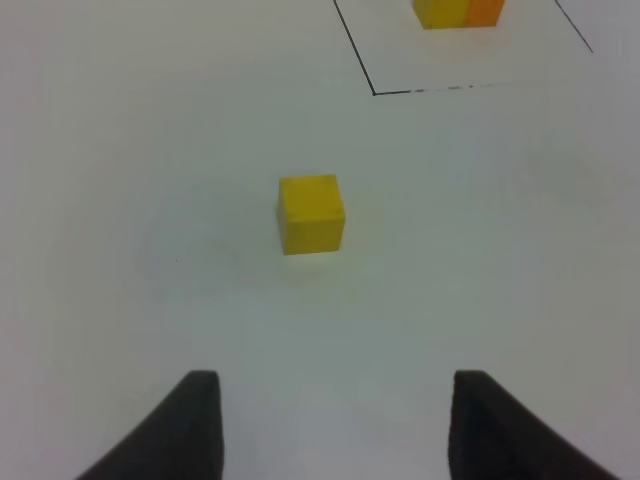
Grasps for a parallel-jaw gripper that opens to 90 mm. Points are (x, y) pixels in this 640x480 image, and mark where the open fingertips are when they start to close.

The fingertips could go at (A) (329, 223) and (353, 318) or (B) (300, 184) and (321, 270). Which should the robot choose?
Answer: B

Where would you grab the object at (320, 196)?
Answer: [[265, 229], [353, 222]]

